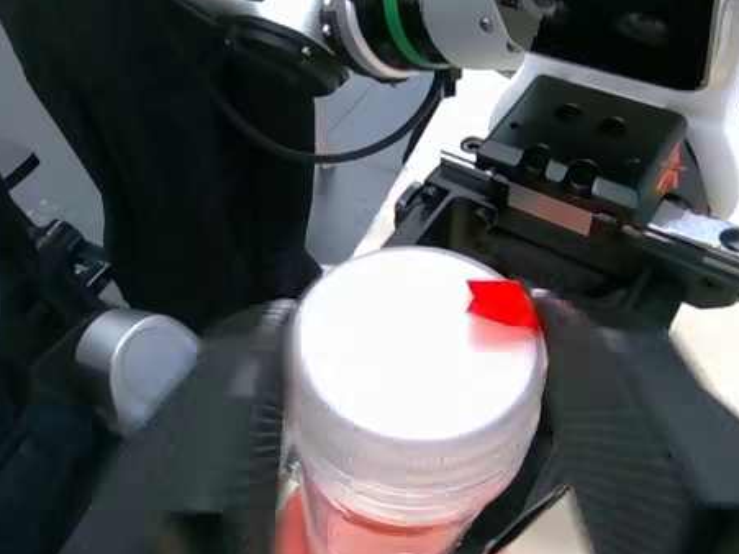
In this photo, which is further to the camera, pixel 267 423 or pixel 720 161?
pixel 720 161

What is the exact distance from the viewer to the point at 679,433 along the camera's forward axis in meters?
0.06

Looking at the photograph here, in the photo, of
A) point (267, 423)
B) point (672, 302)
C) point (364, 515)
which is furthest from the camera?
point (672, 302)

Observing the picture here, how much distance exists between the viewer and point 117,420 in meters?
0.42

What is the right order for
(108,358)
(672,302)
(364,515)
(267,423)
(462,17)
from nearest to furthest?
1. (267,423)
2. (364,515)
3. (672,302)
4. (462,17)
5. (108,358)

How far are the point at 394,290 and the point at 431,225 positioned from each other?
59 mm

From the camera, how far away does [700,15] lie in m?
0.10

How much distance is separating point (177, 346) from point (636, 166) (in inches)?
14.89

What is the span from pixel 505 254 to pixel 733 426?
0.10m

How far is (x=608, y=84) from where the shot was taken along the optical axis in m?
0.14

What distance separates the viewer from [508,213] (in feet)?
0.50

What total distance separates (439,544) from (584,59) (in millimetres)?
102

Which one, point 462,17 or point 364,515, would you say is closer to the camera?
point 364,515

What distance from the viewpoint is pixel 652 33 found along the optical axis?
0.383 ft

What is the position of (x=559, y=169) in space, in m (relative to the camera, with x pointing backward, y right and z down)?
(-0.137, 0.040, -0.023)

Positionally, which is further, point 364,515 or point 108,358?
point 108,358

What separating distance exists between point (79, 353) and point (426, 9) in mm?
320

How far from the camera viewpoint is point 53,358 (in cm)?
47.0

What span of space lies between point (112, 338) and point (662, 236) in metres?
0.37

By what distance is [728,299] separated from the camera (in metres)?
0.13

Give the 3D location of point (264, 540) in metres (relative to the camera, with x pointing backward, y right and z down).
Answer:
(-0.070, -0.012, 0.029)

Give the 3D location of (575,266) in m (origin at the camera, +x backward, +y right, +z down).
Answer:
(-0.148, 0.047, -0.002)

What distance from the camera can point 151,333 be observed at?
434mm
